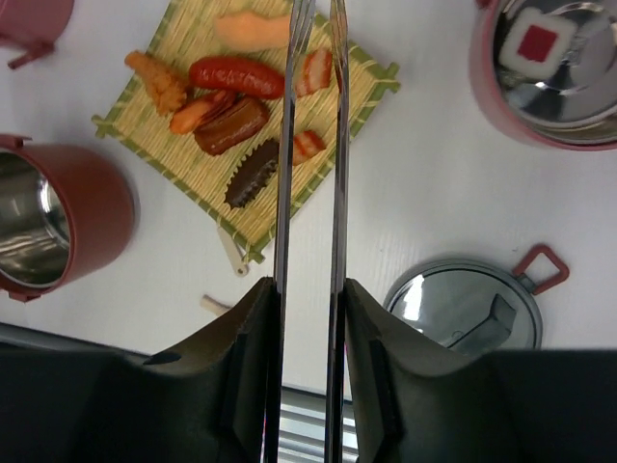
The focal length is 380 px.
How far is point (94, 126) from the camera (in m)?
0.41
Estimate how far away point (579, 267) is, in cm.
32.4
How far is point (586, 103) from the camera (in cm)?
28.9
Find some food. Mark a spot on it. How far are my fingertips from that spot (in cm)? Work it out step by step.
Where the fingertips would meet: pixel (307, 285), depth ~ 14.9 cm
Food: pixel (245, 76), depth ~ 32.1 cm
Ahead = object depth - fingertip depth = 32.1 - 14.9 = 17.2 cm
Right of the fingertips ~ -5.5 cm
Down from the fingertips ~ -15.5 cm
Distance = sqrt(ahead**2 + right**2 + down**2) = sqrt(17.2**2 + (-5.5)**2 + (-15.5)**2) = 23.8 cm
